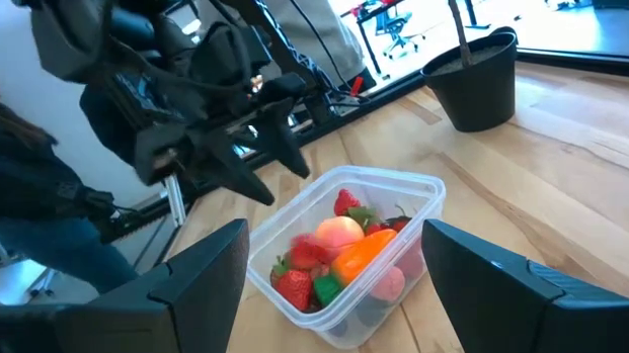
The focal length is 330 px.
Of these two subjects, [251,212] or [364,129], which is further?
[364,129]

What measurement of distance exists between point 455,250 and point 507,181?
31.4cm

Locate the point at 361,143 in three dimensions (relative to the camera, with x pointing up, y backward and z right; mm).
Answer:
(63, -622, 88)

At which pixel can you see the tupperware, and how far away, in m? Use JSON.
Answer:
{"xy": [396, 199], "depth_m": 0.333}

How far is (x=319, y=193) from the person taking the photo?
0.389m

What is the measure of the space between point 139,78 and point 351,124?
1.751ft

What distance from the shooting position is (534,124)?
41.3cm

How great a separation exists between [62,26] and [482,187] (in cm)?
40.8

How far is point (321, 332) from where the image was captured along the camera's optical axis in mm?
240

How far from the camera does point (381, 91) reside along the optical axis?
2.517 ft

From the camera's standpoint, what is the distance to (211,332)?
7.4cm

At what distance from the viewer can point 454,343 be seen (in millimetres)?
235

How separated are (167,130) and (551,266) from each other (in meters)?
0.319

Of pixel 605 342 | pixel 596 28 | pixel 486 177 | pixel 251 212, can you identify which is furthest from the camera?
pixel 596 28

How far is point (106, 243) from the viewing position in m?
0.858

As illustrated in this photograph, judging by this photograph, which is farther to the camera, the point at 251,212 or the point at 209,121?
the point at 251,212

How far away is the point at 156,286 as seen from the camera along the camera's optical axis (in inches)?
2.44

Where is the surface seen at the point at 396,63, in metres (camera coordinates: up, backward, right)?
(1.535, -4.455, 1.111)
